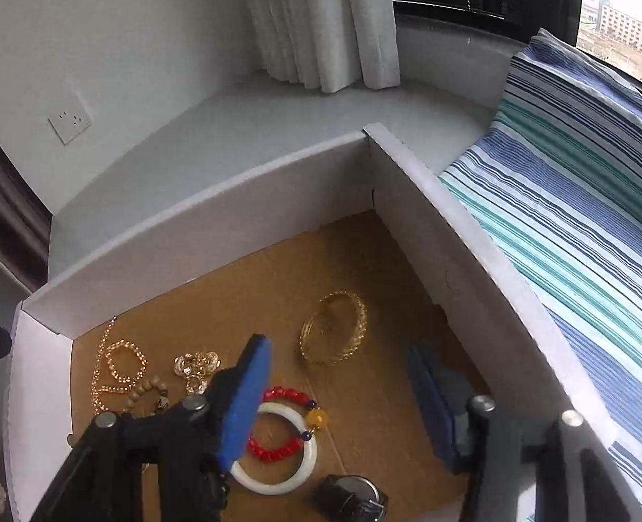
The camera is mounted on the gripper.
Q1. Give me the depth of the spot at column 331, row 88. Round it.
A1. Approx. 0.54 metres

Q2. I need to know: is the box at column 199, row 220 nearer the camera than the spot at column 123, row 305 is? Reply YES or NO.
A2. YES

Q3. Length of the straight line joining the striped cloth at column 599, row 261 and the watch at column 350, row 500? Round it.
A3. Approx. 0.34 metres

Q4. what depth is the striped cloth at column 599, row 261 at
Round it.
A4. Approx. 0.25 metres

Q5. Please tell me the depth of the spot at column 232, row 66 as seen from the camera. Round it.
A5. Approx. 0.66 metres

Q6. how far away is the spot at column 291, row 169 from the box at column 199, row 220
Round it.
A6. Approx. 0.10 metres

